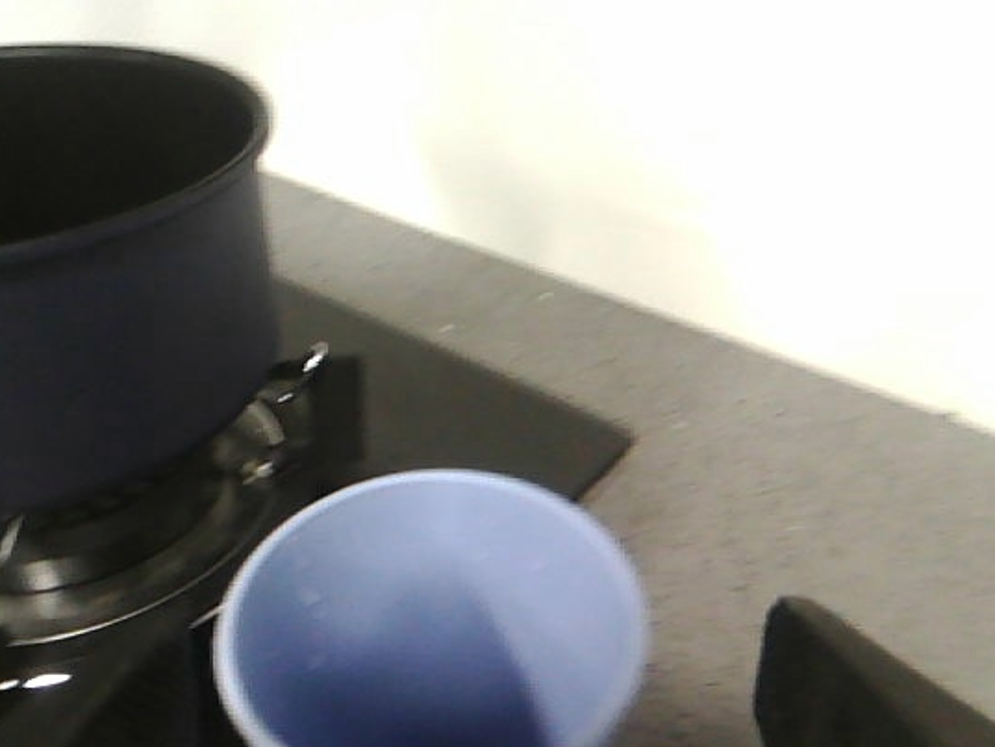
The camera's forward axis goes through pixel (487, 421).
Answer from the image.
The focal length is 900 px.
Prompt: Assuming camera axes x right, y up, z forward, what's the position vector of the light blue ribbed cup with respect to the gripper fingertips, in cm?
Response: (-1.4, -2.3, 11.1)

